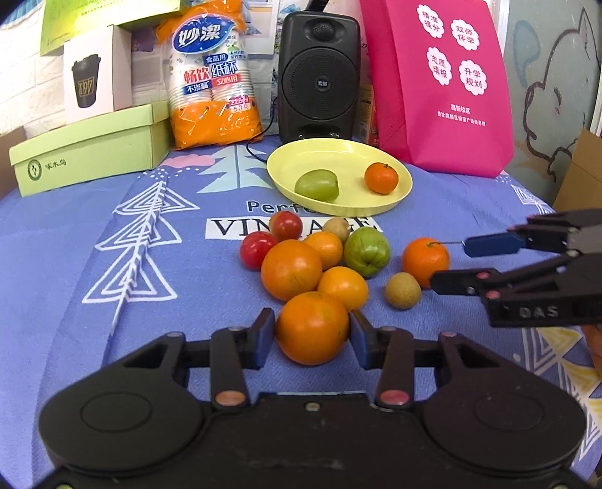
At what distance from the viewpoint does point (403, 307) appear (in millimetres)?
201

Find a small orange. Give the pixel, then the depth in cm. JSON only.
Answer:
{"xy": [381, 178], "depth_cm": 33.6}

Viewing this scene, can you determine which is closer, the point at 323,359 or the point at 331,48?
the point at 323,359

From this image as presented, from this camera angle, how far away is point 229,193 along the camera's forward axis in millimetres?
318

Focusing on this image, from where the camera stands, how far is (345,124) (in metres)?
0.438

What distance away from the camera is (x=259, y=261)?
22.0 centimetres

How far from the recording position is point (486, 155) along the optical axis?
1.484 ft

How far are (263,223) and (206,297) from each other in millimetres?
106

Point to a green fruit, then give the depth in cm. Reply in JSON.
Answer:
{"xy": [317, 184], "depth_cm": 29.3}

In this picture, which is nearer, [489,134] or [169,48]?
[169,48]

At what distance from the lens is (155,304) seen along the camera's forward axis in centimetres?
18.2

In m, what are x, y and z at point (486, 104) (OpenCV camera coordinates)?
(0.353, -0.291, 0.426)

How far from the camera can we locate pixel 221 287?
8.09 inches

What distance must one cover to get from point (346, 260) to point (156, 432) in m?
0.200

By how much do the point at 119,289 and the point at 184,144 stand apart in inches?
12.14

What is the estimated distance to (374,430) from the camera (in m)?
0.049

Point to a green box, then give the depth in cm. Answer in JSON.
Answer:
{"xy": [90, 149], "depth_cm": 30.3}

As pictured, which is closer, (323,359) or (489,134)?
(323,359)

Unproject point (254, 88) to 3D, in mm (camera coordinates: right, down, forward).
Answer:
(-112, -321, 490)

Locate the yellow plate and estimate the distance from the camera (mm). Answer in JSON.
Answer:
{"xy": [312, 156], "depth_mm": 412}

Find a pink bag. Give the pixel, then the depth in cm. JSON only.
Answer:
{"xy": [440, 87], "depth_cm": 39.5}

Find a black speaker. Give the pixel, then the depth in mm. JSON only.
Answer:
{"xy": [319, 75], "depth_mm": 381}

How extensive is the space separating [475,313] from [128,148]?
1.534 feet
